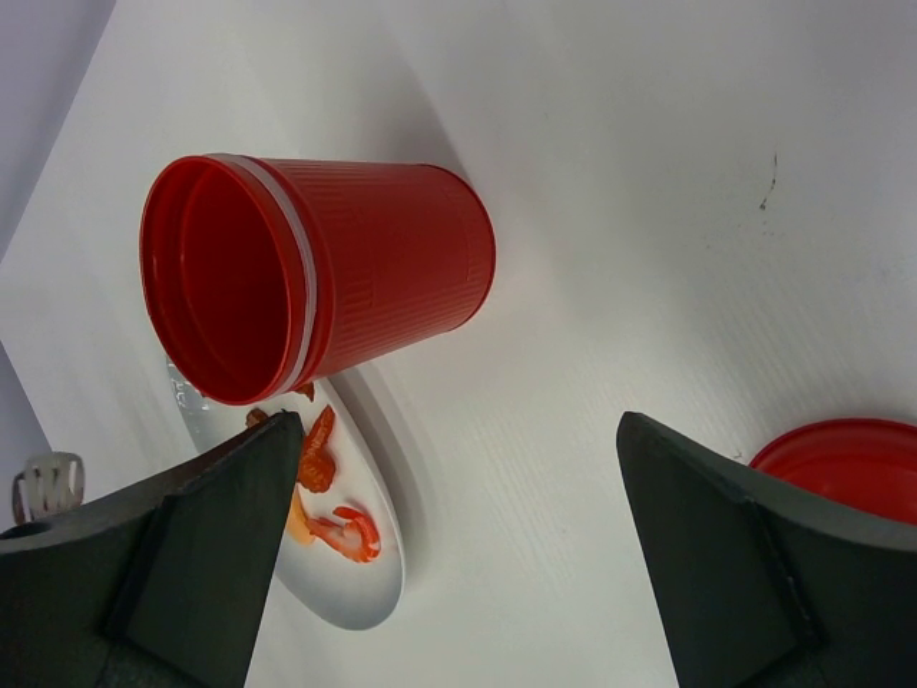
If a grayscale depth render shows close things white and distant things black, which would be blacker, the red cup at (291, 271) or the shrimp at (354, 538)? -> the shrimp
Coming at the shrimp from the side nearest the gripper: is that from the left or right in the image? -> right
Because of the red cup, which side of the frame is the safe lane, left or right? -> right
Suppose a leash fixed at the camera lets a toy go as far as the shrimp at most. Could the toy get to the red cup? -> yes
